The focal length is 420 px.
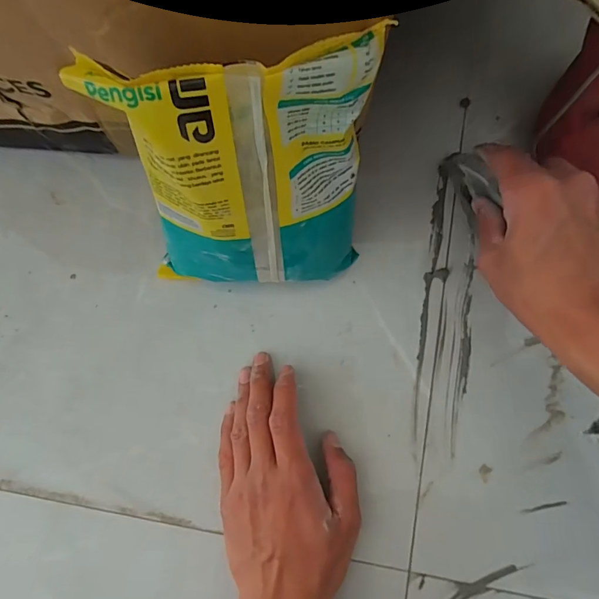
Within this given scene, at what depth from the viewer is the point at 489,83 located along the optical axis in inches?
14.62

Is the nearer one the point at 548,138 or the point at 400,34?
the point at 548,138

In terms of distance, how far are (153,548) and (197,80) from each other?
341 mm

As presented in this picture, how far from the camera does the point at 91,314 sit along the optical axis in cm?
34.7

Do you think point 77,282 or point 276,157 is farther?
point 77,282

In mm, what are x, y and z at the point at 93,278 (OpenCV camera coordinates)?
(-175, -18, 354)

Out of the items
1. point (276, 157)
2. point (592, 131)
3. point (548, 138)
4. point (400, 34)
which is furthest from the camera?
point (400, 34)

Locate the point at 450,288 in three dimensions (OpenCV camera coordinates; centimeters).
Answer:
(12.5, -0.9, 34.4)

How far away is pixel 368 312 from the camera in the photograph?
34.4 centimetres

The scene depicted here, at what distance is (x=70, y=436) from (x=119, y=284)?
0.125 metres

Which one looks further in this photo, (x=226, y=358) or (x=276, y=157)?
(x=226, y=358)

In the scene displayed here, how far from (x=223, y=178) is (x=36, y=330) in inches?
9.22

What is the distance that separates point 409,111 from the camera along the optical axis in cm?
37.4

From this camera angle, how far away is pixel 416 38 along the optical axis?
0.381m

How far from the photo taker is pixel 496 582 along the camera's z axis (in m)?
0.308

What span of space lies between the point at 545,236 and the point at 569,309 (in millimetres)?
43

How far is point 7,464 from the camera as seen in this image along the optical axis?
32.8 cm

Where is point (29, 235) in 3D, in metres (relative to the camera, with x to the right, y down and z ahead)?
(-0.234, -0.056, 0.362)

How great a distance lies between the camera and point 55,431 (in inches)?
12.97

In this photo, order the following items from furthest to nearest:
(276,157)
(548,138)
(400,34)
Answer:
(400,34) → (548,138) → (276,157)

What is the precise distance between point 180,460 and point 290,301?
152 millimetres

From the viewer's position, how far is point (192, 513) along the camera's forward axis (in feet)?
1.043

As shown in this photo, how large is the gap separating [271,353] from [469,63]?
314mm
